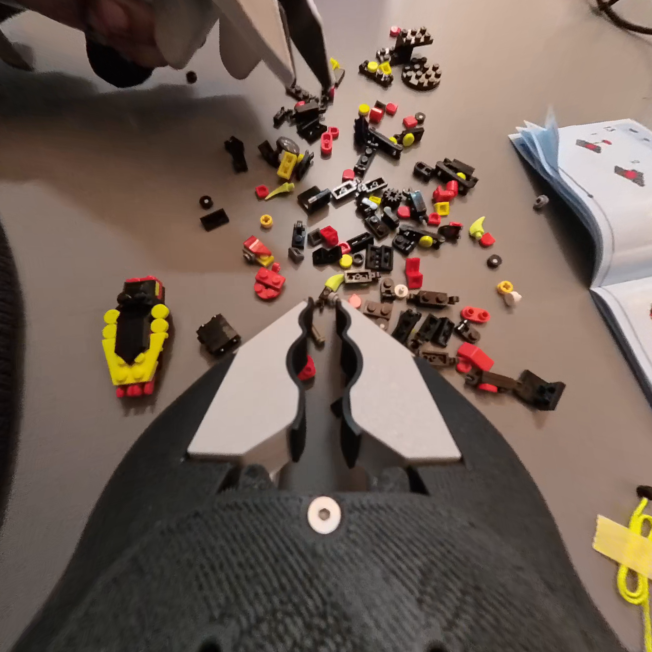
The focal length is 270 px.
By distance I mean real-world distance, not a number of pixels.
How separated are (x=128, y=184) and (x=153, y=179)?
17 mm

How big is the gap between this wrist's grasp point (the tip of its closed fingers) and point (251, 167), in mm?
116

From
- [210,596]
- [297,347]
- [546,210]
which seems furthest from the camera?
[546,210]

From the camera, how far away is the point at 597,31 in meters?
0.245

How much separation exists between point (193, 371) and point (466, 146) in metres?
0.243

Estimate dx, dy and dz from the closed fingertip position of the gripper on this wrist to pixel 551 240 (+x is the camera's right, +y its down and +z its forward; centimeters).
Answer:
(14.9, -4.2, 2.8)

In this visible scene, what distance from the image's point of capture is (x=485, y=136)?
0.676ft

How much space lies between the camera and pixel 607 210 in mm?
161

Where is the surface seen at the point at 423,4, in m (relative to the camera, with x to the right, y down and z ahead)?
(0.089, -0.293, 0.250)

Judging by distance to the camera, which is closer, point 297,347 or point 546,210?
point 297,347

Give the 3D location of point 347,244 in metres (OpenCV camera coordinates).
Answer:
(0.014, -0.051, 0.172)

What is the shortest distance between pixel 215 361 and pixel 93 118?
20.8cm

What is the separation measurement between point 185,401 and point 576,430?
0.619ft

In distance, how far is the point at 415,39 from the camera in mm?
215

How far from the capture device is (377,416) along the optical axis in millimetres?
73

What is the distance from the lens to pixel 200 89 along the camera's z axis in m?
0.212

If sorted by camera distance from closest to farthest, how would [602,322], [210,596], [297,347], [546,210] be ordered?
[210,596]
[297,347]
[602,322]
[546,210]

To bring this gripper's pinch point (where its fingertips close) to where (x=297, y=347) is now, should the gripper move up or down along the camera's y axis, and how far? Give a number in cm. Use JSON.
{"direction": "down", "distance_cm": 2.2}

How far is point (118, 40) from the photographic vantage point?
0.161 m

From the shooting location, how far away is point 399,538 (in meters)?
0.047

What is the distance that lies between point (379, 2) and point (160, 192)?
10.59 inches

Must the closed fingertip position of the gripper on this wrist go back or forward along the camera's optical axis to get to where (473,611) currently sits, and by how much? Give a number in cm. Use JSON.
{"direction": "back", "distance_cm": 11.3}

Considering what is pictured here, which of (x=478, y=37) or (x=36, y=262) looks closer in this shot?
(x=36, y=262)

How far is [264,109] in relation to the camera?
20.7 centimetres

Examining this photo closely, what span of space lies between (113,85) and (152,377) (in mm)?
214

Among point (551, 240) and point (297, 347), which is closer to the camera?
point (297, 347)

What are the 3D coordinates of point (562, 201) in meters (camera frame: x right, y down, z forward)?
(0.164, -0.086, 0.190)
